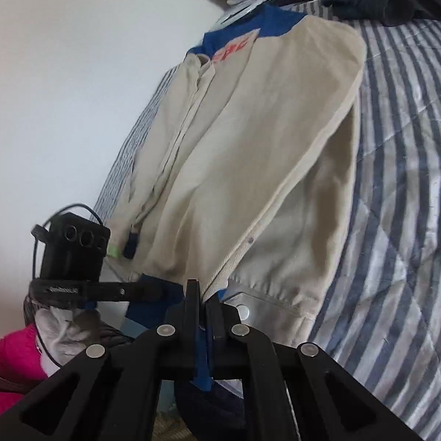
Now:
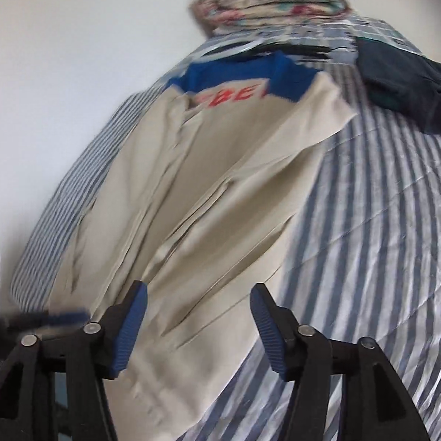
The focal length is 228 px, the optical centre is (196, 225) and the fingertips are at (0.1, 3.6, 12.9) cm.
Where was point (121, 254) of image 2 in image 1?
[161, 166]
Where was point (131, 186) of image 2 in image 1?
[167, 124]
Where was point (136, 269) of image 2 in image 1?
[174, 170]
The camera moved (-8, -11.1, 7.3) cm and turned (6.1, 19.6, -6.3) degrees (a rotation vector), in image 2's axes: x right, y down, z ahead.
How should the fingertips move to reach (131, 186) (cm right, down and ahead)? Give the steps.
In image 1: (167, 124)
Lens distortion: too large to triangulate
Estimated depth ~ 32.9 cm
Right of the camera ~ -9.8 cm
Down from the camera ~ -5.9 cm
From the fingertips = (right, down, depth) - fingertips = (-9.8, -5.9, 32.9) - (0.1, 3.6, 12.9) = (-9.9, -9.5, 20.0) cm
Between the fingers? no
